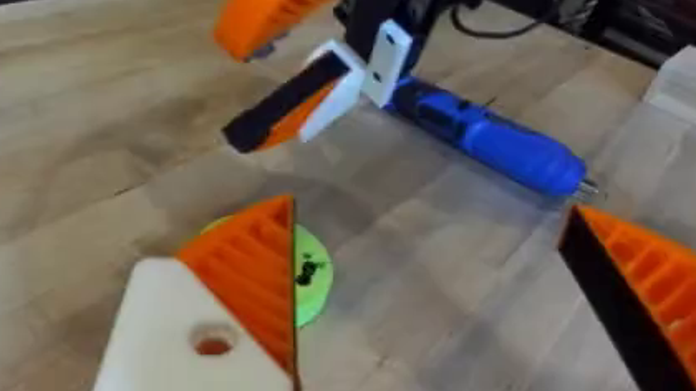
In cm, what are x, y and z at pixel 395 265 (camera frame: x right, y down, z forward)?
(3.2, 4.9, 42.7)

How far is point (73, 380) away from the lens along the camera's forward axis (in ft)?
0.97

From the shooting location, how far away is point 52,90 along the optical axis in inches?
19.29

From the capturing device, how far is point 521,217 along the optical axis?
51.5 centimetres

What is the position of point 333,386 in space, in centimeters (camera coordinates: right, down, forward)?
(-0.8, 10.6, 33.5)

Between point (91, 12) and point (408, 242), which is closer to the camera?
point (408, 242)

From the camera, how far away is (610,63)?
869 mm

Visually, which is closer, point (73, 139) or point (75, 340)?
point (75, 340)

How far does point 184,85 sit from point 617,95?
538mm

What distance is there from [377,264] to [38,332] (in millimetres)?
219

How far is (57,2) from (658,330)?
2.152 feet

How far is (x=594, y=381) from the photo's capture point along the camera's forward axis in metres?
0.39

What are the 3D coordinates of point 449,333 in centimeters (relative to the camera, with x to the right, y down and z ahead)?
(6.4, 8.7, 39.0)

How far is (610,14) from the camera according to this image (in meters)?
1.75

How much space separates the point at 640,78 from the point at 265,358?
34.17 inches

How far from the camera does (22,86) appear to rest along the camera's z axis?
1.586 ft

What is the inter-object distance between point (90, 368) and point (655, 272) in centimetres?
26.7

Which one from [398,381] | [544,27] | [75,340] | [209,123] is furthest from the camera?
[544,27]

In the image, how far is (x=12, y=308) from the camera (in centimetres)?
31.7

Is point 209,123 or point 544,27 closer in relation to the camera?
point 209,123

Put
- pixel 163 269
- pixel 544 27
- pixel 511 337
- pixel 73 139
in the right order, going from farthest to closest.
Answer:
pixel 544 27, pixel 73 139, pixel 511 337, pixel 163 269

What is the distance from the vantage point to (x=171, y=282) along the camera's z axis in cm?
11.6

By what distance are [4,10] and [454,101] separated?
1.490 feet
